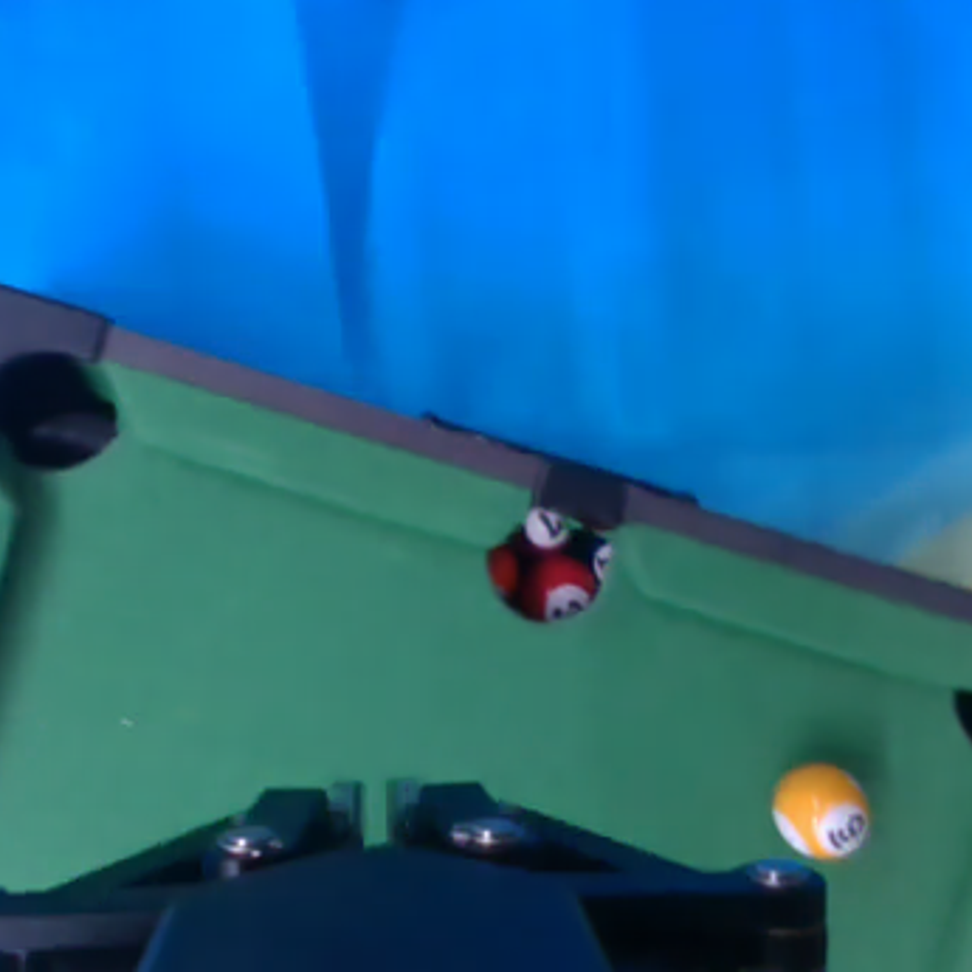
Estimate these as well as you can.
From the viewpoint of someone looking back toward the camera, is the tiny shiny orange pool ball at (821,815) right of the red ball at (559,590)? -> no
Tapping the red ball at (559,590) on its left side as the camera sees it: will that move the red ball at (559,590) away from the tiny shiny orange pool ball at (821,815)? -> no
